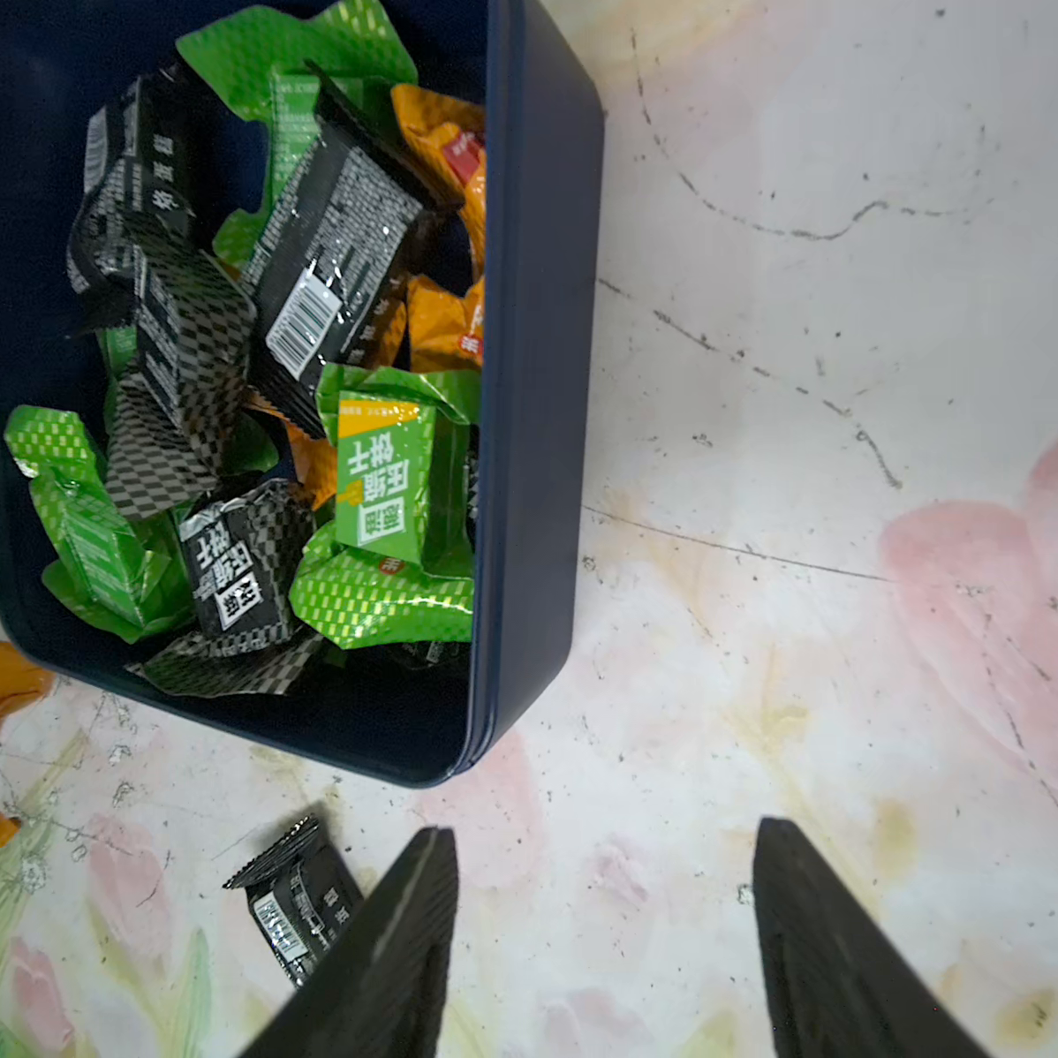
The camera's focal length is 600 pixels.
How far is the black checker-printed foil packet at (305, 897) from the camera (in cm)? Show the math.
Real size ≈ 4.1 cm
Endpoints: (261, 930), (347, 868)
Size in the image = √((347 − 261)² + (930 − 868)²) = 106 px
Distance from the camera = focal length × real size / size in the image = 600 × 4.1 / 106 = 23.2 cm
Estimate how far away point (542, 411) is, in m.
0.152
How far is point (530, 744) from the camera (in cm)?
20.9
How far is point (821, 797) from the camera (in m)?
0.178
